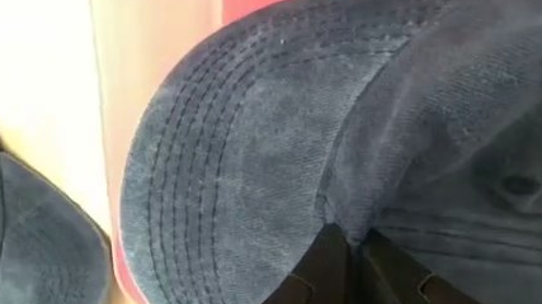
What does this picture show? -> It shows a close-up of a blue-grey cap with a stitched brim, with the dark fingers of a gripper at its fabric.
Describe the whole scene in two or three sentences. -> A faded blue-grey cap with rows of curved stitching on its brim fills most of the view, with dark gripper fingers touching it at the bottom. It lies over a pink and red surface, with a pale yellow area to the left. Part of another blue-grey item with a curved edge shows at the lower left.
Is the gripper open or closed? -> The gripper looks closed, with its fingertips together.
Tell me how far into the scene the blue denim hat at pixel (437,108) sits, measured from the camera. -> 3.9 in.
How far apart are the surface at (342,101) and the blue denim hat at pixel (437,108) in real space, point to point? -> 1.1 in.
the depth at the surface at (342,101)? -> 4.6 in.
